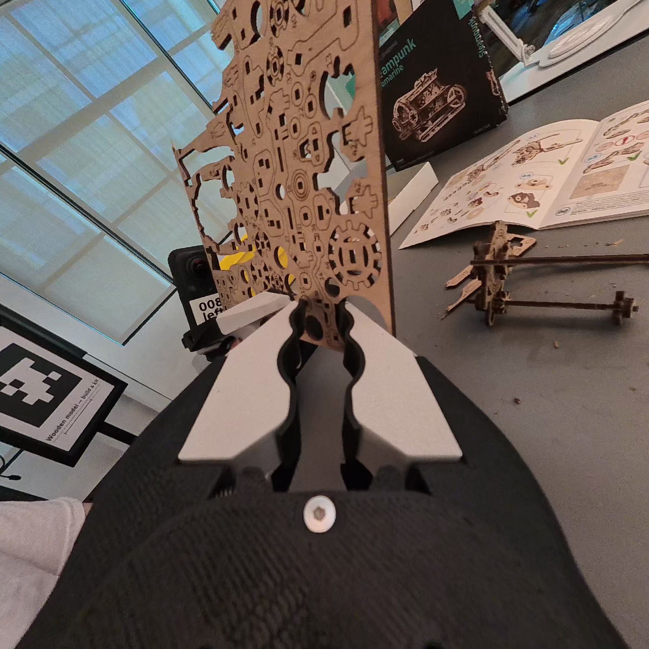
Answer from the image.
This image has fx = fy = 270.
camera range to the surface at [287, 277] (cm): 16.0
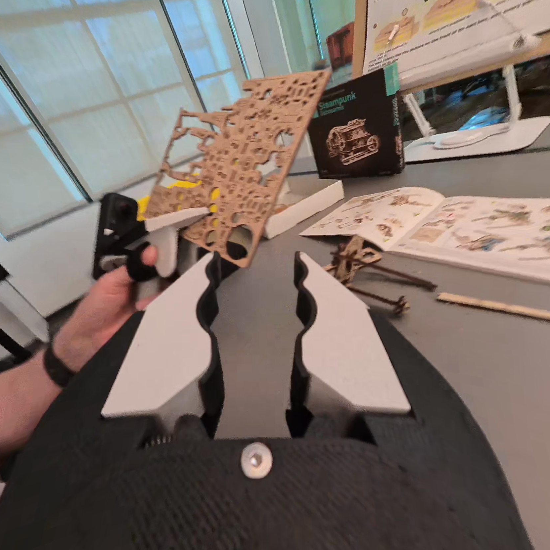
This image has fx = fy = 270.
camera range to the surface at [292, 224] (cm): 46.2
